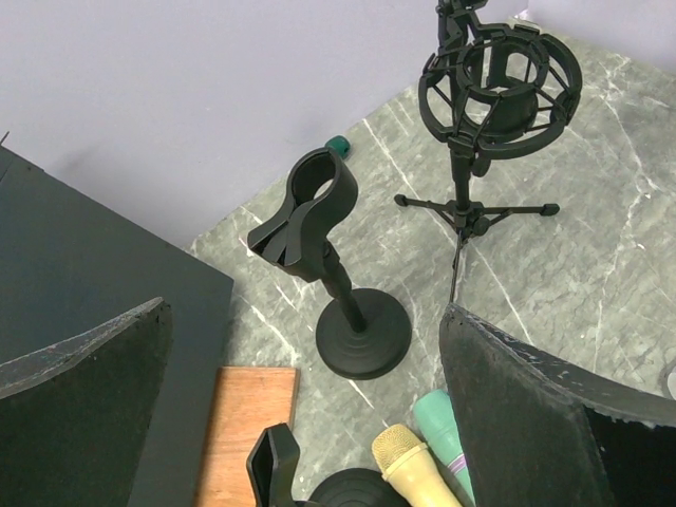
**As seen in the photo, which lies farther from the camera: pixel (x=245, y=206) or pixel (x=89, y=319)?**
pixel (x=245, y=206)

**Can you tell how far pixel (x=235, y=456) is from the camera? No need to be exact.**
472 mm

**Which of pixel (x=54, y=340) or pixel (x=571, y=148) is the shorter distance from the camera?**
pixel (x=54, y=340)

**the camera and pixel (x=594, y=339) less than 280 mm apart?**
no

**Estimate how far from the lens pixel (x=239, y=189) is. No need to be exact.**
681 mm

